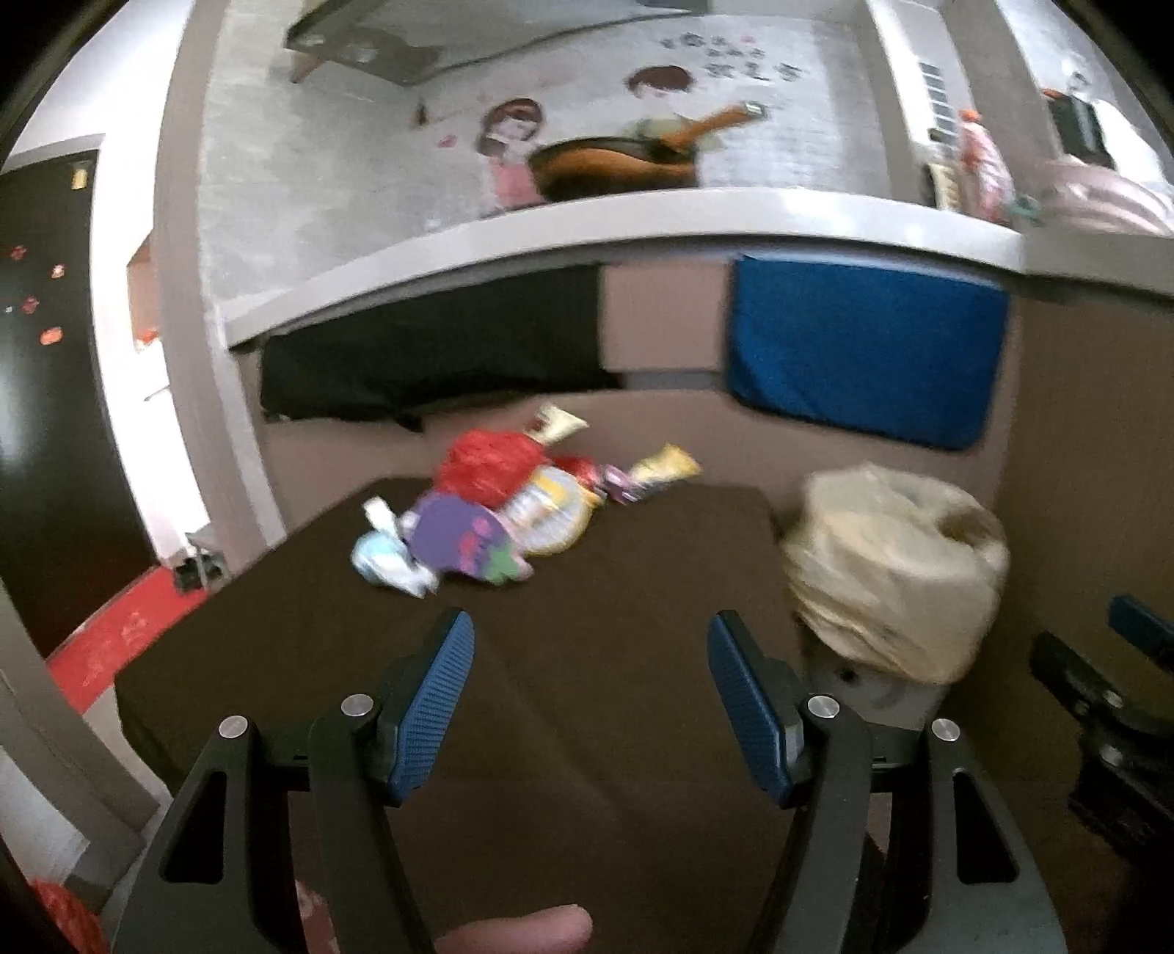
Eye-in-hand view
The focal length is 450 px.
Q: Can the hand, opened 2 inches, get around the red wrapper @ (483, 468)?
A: No.
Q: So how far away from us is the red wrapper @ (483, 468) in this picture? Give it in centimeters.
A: The camera is 38.5 centimeters from the red wrapper @ (483, 468).
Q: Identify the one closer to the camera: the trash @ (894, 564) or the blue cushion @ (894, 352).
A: The trash, I think.
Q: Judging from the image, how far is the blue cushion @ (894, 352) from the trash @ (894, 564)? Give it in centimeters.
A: About 26.7 centimeters, straight-line.
